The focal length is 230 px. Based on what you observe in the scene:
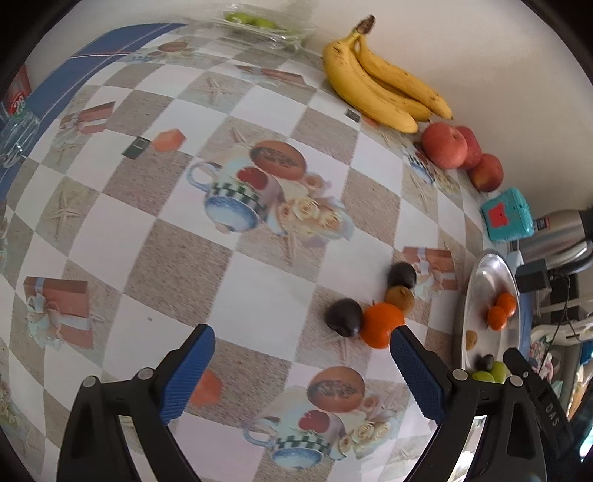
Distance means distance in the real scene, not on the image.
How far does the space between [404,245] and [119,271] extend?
0.828ft

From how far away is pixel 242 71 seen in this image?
20.4 centimetres

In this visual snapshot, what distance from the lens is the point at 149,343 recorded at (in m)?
0.123

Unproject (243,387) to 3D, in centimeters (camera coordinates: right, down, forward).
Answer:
(-4.0, 8.8, 13.8)

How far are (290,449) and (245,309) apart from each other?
118mm

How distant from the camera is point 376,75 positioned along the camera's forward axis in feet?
0.768

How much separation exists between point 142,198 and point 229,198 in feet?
0.237

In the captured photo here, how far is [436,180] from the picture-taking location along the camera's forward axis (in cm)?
26.7

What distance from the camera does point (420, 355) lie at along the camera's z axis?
3.06 inches

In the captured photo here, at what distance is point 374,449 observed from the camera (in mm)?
153

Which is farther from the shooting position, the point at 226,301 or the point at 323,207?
the point at 323,207

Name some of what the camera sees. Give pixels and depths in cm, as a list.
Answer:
- brown kiwi [399,297]: 17.5 cm

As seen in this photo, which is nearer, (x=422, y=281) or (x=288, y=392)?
(x=288, y=392)

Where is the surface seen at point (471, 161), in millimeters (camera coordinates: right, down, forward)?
(294, -171, 281)

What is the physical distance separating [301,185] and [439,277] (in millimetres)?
180

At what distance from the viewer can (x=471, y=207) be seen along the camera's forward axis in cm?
29.2

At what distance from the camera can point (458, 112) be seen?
0.923 feet

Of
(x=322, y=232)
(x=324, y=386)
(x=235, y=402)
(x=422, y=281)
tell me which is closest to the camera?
(x=235, y=402)
